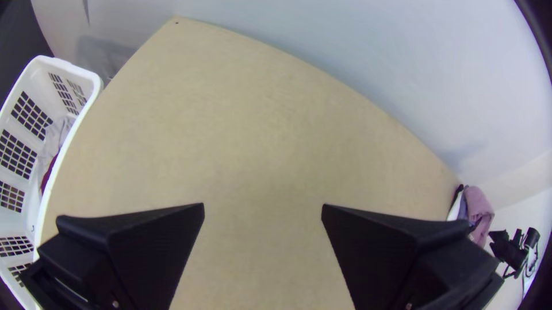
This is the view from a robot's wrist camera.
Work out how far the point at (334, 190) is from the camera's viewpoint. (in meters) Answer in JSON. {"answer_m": 0.311}
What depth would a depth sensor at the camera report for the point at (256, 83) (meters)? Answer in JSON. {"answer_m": 0.334}
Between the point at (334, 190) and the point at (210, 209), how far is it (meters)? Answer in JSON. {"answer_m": 0.198}
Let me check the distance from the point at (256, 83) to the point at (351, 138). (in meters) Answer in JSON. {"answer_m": 0.207}
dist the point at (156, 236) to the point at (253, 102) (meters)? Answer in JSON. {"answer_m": 0.287}
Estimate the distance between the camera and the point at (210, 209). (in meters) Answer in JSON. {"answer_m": 0.250}
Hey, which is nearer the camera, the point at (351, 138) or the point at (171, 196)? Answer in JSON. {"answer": "point at (171, 196)"}
